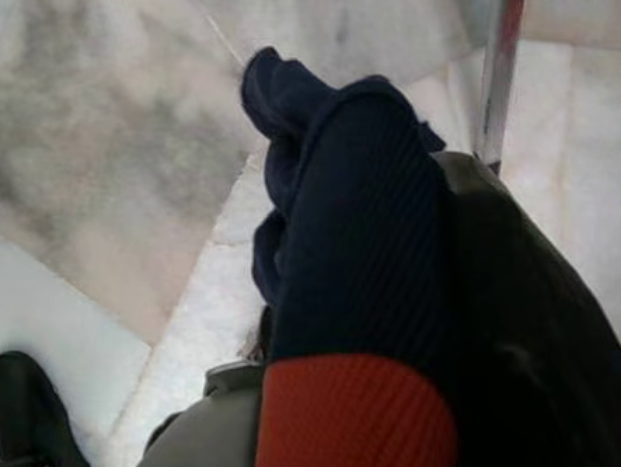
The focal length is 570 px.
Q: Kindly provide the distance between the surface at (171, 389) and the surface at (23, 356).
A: approximately 16.5 centimeters
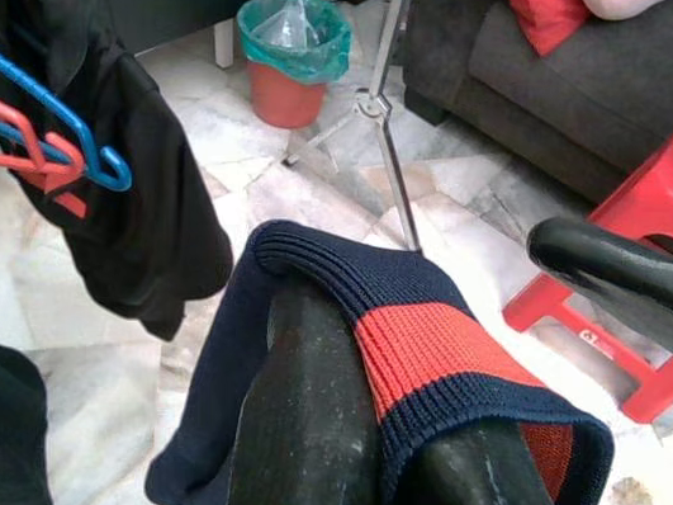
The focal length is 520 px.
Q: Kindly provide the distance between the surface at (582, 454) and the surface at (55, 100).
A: approximately 41.1 centimeters
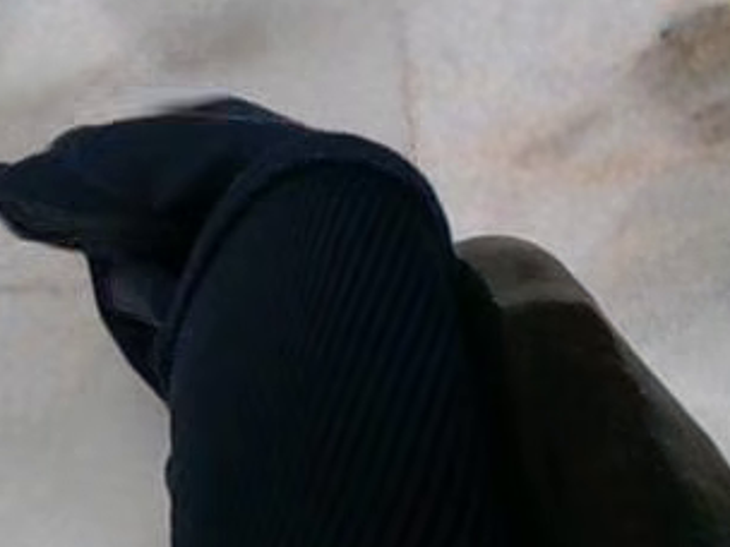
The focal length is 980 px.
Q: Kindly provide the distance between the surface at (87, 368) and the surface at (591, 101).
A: approximately 39.1 centimeters
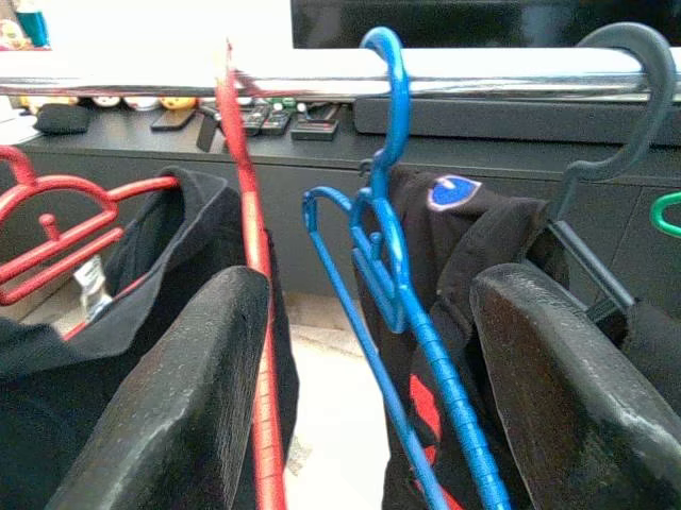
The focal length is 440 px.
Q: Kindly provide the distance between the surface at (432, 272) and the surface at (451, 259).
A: approximately 2.6 centimeters
